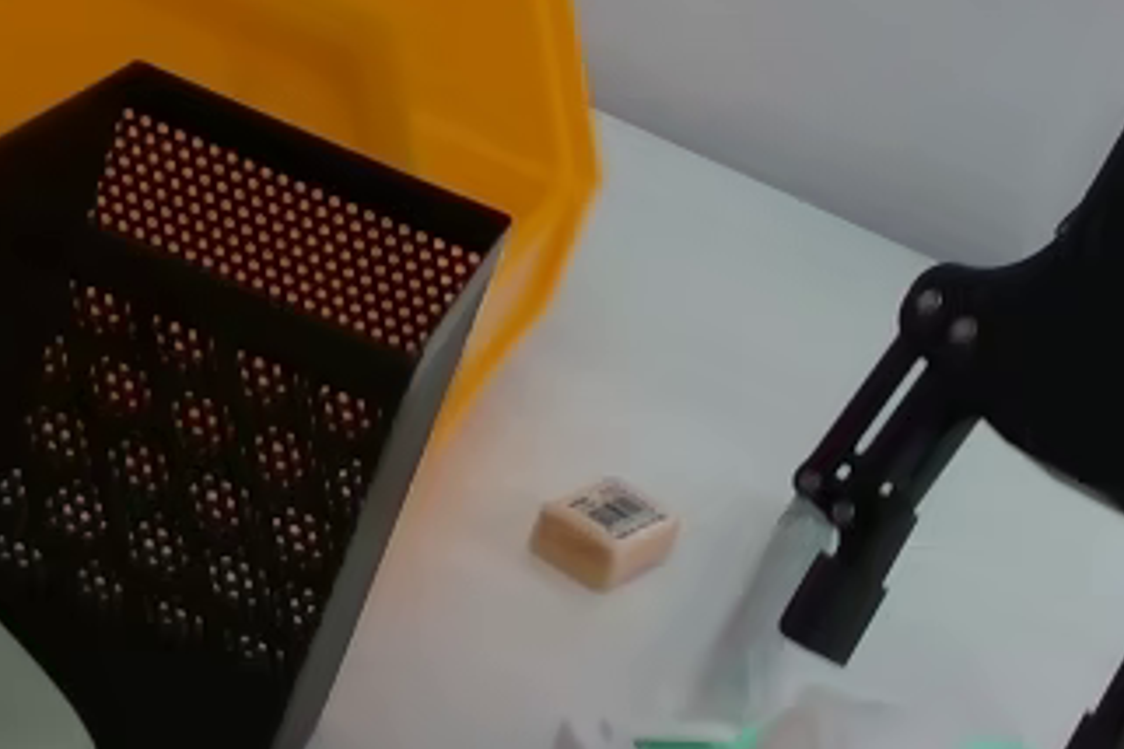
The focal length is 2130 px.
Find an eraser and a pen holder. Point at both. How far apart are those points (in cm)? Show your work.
Eraser: at (604, 537), depth ≈ 48.9 cm
Pen holder: at (190, 320), depth ≈ 30.6 cm
Difference across the image ≈ 7.7 cm
Depth difference = 48.9 - 30.6 = 18.3 cm
Total distance = √(difference across the image² + depth difference²) = √(7.7² + 18.3²) = 19.9 cm
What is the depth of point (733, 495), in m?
0.564
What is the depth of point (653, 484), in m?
0.551
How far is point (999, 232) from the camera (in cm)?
85.8
